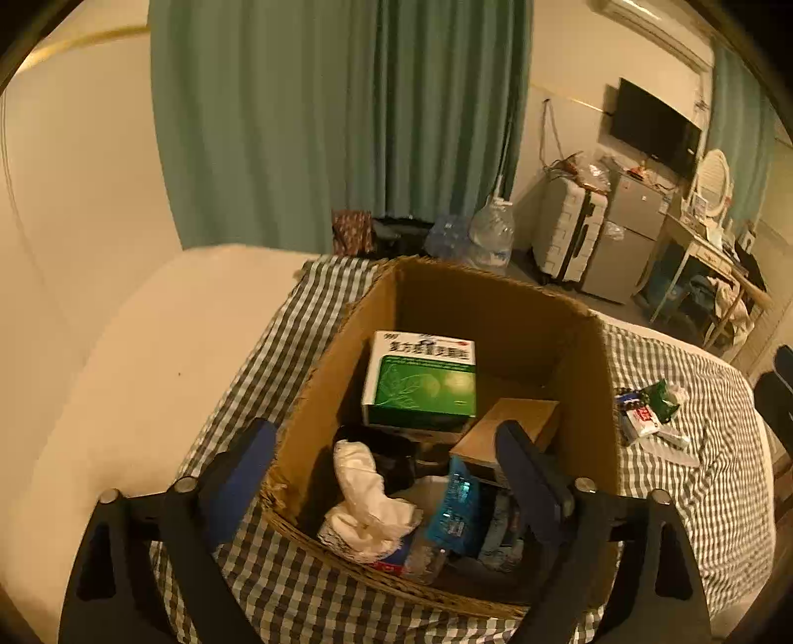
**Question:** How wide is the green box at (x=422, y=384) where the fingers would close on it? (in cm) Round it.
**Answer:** Approx. 9cm

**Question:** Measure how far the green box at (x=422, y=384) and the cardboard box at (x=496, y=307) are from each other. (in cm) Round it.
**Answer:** Approx. 12cm

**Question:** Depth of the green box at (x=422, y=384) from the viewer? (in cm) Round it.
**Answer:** Approx. 24cm

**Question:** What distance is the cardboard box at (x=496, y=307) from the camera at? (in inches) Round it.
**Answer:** Approx. 12in

